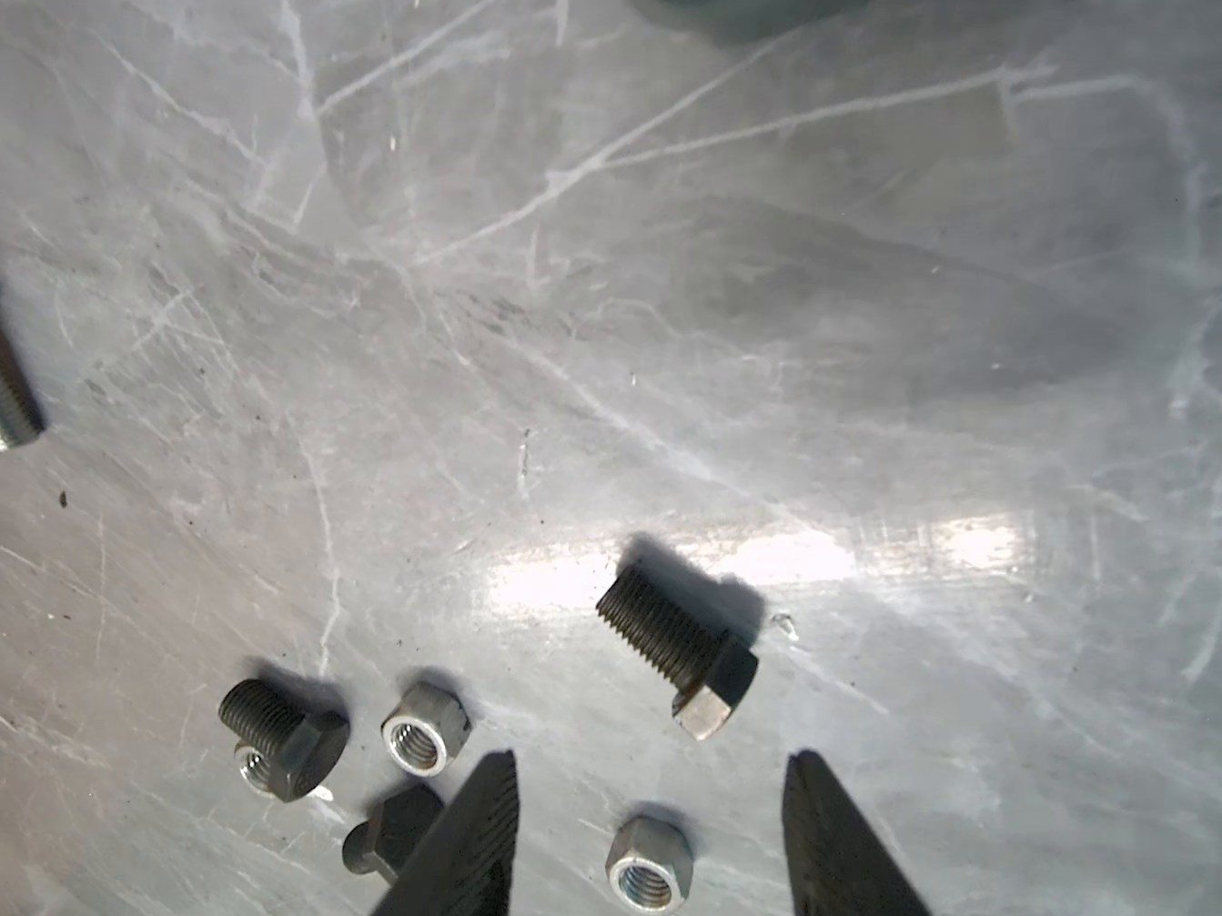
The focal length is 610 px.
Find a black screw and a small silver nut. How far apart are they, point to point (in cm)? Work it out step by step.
Black screw: at (709, 665), depth ≈ 14.7 cm
Small silver nut: at (648, 866), depth ≈ 18.5 cm
Offset in the image plane ≈ 7.2 cm
Depth offset = 18.5 − 14.7 = 3.8 cm
Total distance = √(offset in the image plane² + depth offset²) = √(7.2² + 3.8²) = 8.1 cm
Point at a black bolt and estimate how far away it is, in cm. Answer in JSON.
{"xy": [297, 737], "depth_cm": 20.1}
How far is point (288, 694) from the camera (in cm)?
22.0
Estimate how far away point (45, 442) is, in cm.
21.0
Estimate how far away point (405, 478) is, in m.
0.176
